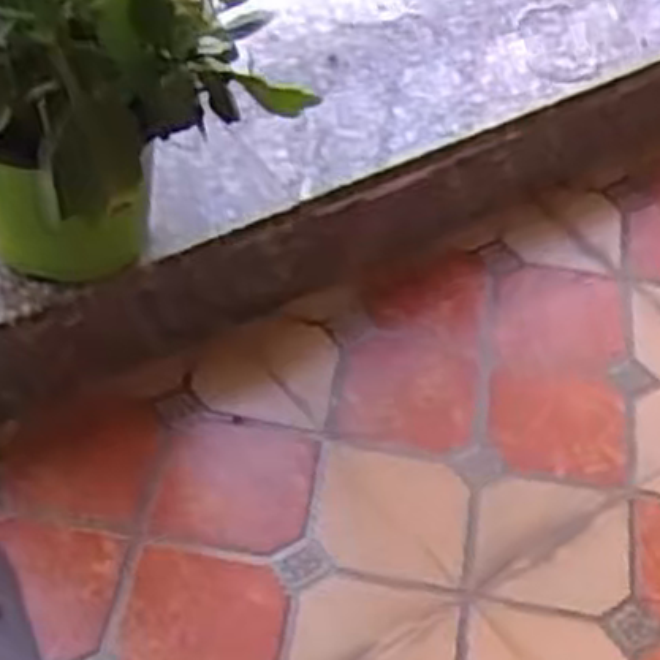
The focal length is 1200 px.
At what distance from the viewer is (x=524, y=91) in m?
0.979

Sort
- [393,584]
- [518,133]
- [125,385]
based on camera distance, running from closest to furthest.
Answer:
[393,584] < [125,385] < [518,133]

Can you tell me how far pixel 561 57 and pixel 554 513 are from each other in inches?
16.34

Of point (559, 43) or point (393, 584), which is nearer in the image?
point (393, 584)

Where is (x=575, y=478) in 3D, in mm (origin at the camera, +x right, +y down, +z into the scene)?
(170, 103, 833)

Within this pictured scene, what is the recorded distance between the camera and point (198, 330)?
863 millimetres

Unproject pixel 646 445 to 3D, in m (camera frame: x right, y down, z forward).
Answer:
(0.224, 0.082, 0.854)

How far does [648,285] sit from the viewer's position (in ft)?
3.183

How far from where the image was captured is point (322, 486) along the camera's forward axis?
80.7 centimetres

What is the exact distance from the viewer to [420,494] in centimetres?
80.9

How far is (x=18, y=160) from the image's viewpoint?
26.93 inches

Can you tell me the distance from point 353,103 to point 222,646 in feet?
1.426

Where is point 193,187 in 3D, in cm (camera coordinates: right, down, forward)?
(-9.8, -10.2, 86.5)

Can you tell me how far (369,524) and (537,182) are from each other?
0.383 meters

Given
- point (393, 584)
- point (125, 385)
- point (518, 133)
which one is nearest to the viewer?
point (393, 584)

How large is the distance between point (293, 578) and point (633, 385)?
0.993 feet

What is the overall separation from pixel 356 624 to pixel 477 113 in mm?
422

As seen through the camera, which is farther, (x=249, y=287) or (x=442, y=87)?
(x=442, y=87)

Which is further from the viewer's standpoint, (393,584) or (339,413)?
(339,413)

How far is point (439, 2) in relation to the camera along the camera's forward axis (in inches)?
42.19

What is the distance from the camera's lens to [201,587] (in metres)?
0.747

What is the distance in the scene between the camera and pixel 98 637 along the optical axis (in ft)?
2.352

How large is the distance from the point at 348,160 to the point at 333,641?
14.01 inches
